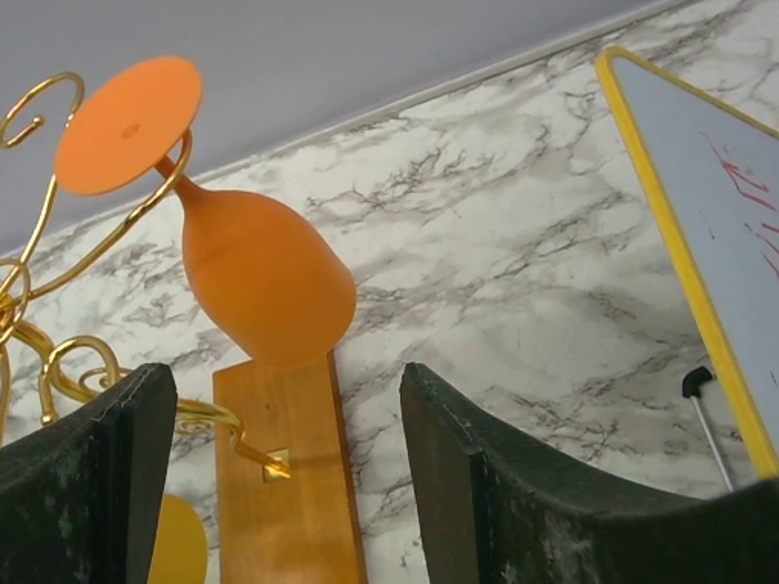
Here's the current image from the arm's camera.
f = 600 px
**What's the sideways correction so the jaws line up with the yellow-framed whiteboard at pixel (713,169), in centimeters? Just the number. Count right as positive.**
19.6

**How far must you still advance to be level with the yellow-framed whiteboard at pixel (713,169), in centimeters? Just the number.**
14.4

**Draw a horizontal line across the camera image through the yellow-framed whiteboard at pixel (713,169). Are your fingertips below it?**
yes

